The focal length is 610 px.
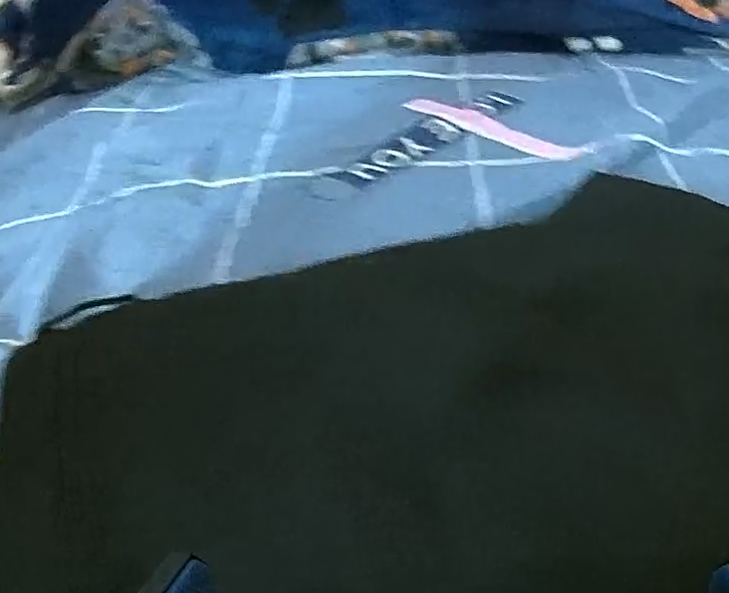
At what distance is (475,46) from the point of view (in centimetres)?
45.0

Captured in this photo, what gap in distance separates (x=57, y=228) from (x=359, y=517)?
0.864 ft

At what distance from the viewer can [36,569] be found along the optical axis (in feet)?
0.53

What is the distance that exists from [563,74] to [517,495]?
355 mm

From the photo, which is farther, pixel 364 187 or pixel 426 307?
pixel 364 187

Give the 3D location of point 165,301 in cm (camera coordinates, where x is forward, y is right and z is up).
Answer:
(23.2, -7.8, 0.0)

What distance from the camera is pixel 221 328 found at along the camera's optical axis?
0.728 feet

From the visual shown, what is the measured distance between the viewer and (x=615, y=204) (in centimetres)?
26.8

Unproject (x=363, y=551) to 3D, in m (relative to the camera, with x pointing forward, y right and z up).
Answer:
(0.166, -0.002, -0.073)

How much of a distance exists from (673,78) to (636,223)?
247 mm

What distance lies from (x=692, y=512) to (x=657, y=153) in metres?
0.25

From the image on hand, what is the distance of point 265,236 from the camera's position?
0.30 metres

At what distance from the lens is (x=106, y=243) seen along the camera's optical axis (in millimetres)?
309

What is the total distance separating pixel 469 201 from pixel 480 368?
0.13 m

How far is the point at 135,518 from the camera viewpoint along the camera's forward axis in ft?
0.58

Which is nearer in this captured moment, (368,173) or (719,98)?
(368,173)

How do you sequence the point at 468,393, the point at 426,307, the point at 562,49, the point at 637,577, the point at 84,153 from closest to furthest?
the point at 637,577 → the point at 468,393 → the point at 426,307 → the point at 84,153 → the point at 562,49

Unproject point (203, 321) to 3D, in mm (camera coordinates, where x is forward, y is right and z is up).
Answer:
(225, -61, -8)

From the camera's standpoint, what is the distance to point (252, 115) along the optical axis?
0.40m

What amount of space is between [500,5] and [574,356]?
0.34m

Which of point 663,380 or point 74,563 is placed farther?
point 663,380

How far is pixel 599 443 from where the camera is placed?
7.28 inches

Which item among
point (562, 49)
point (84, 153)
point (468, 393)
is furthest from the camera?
point (562, 49)
